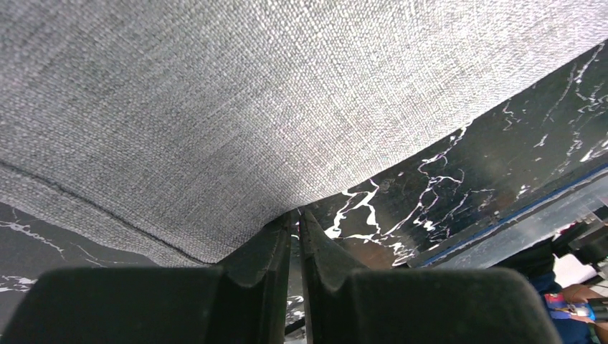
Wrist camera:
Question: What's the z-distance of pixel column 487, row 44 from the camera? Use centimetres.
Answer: It's 10.6 cm away.

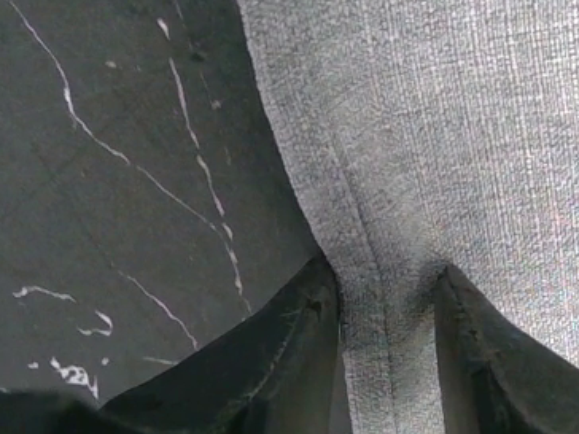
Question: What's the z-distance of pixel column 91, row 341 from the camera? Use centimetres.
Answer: It's 17.1 cm away.

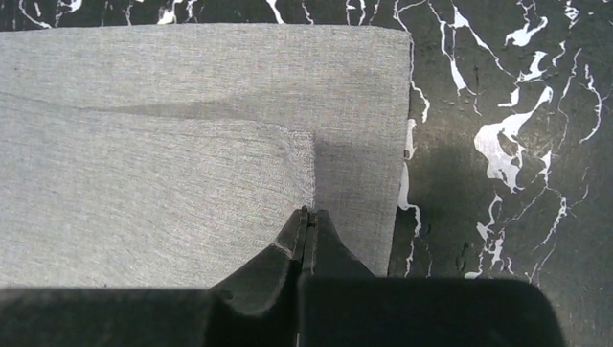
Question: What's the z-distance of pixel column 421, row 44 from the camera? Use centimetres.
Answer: It's 23.3 cm away.

